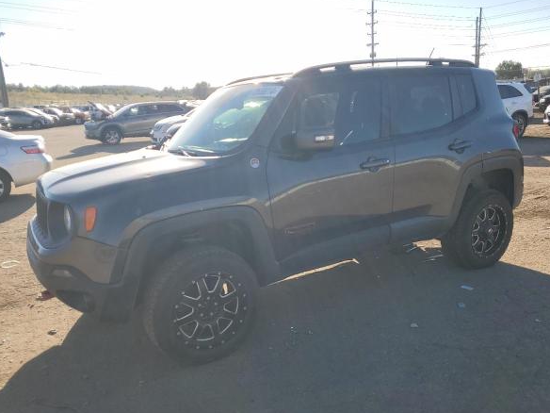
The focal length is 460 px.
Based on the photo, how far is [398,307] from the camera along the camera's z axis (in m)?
4.02

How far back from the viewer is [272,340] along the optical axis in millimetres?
3589

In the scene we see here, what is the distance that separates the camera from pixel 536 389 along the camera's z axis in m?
2.84

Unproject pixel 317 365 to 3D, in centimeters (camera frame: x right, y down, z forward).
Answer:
(30, 112, 323)

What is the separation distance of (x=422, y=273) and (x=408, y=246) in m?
0.55

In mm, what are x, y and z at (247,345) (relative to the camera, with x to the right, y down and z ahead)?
(-215, 1076, 3538)

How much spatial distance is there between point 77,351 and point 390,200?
282 centimetres

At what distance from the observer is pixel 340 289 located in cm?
444

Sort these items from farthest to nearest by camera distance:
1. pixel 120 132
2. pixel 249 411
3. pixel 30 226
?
pixel 120 132 → pixel 30 226 → pixel 249 411

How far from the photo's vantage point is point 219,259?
3.19 m

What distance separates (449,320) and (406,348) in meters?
0.61

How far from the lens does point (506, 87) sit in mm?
14926

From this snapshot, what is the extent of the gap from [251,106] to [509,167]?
9.01 feet

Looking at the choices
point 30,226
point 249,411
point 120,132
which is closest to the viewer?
point 249,411

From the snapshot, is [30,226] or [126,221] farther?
[30,226]

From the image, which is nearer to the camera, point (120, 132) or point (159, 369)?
point (159, 369)

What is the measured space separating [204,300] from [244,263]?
0.38 metres

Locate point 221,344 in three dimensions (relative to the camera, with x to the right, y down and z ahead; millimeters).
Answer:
(-384, 998, 3305)

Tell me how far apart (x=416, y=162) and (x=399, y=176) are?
0.74 feet

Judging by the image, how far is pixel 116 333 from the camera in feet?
12.5

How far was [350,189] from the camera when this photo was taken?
3.69 m

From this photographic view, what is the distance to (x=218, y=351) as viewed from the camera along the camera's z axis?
10.8ft
